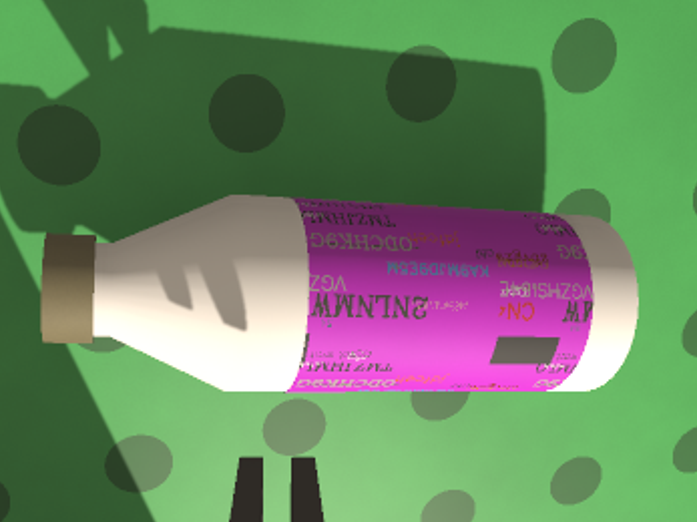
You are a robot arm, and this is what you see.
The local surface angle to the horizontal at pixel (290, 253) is 42°.
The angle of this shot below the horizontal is 65°.
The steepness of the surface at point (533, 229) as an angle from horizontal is 70°.
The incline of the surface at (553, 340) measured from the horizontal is 2°.
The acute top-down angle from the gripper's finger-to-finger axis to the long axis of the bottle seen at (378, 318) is 6°.
